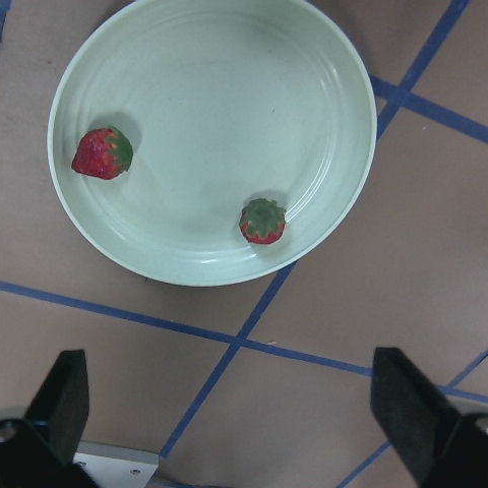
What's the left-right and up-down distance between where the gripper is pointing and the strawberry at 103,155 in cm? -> 6.6 to the left, then 6.4 up
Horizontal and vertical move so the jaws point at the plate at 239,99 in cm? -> 1.2 to the right, then 9.6 up
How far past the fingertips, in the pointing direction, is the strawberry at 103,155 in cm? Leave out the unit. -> 12.7
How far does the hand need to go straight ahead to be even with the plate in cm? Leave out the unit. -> 15.0
